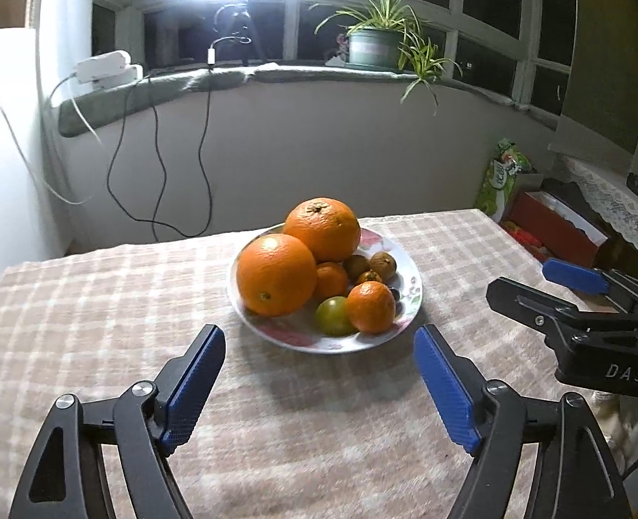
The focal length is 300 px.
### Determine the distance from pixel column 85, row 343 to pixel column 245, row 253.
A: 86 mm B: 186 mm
B

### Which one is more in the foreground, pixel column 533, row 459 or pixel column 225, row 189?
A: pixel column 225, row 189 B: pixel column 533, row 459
B

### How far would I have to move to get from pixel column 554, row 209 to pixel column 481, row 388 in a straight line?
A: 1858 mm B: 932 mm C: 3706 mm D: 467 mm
B

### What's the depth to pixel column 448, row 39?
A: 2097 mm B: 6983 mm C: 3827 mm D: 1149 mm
D

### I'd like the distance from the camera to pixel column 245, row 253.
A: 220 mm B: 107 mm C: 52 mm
A

